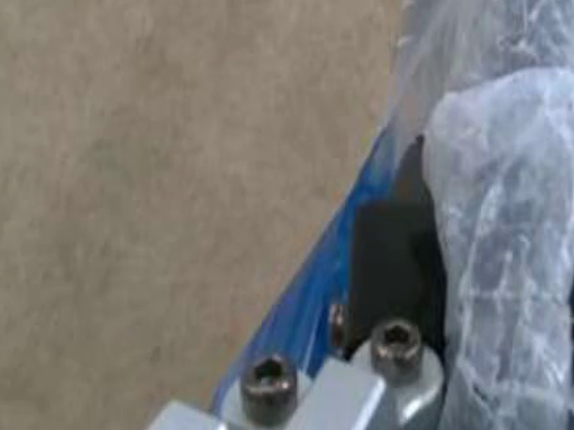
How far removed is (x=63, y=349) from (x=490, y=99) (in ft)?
1.17

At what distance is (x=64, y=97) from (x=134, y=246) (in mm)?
96

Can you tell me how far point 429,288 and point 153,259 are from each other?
1.093 feet

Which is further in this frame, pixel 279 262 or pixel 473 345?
pixel 279 262

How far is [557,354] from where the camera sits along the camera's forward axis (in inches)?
3.38

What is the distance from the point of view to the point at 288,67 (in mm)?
472

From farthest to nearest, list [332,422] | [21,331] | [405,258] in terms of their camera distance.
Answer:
[21,331] > [405,258] > [332,422]

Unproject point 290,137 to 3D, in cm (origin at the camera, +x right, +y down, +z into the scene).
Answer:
(0.5, -4.1, 45.5)

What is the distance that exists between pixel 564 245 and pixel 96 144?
1.299ft

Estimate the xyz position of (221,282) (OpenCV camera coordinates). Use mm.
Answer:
(-39, 32, 421)

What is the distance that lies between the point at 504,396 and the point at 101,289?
1.180ft

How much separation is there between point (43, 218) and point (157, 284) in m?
0.08

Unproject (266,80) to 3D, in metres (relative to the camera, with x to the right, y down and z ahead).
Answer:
(-0.012, -0.073, 0.468)

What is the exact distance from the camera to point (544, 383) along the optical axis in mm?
85

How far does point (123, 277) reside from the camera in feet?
1.38

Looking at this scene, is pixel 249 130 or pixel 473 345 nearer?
pixel 473 345

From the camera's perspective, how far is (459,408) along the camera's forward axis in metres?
0.09

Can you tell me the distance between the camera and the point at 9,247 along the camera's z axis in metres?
0.42

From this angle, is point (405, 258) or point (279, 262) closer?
point (405, 258)

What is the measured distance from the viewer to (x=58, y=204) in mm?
433

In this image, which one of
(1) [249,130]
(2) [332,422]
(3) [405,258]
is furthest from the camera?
(1) [249,130]

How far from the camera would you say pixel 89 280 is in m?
0.42

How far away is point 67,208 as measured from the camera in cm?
43.2
